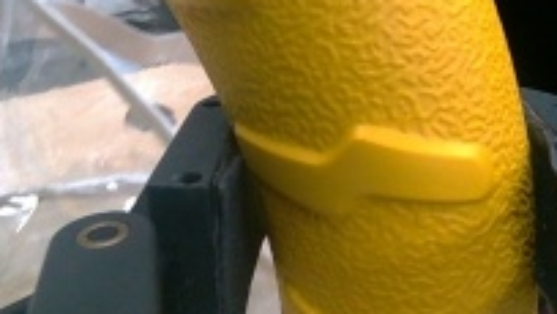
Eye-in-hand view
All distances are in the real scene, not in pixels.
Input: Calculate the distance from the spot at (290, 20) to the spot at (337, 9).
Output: 0.6 centimetres
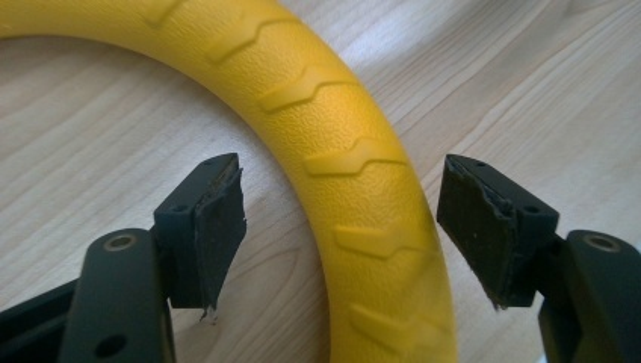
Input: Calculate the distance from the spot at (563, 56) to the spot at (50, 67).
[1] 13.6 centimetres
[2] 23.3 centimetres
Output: 2
